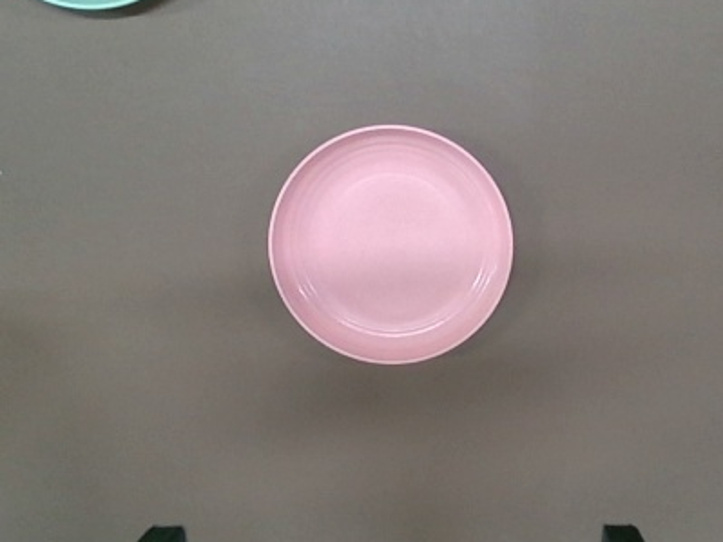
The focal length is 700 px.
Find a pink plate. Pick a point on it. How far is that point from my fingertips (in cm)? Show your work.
Where the fingertips would meet: at (396, 541), depth ≈ 16.4 cm
Pink plate: at (388, 223), depth ≈ 58.7 cm
Forward = object depth - fingertip depth = 58.7 - 16.4 = 42.3 cm
Right of the fingertips ≈ -3.3 cm
Down from the fingertips ≈ -10.6 cm
Total distance = sqrt(forward^2 + right^2 + down^2) = sqrt(42.3^2 + (-3.3)^2 + (-10.6)^2) = 43.7 cm
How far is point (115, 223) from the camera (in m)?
0.580
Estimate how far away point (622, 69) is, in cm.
56.3
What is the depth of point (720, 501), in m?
0.662
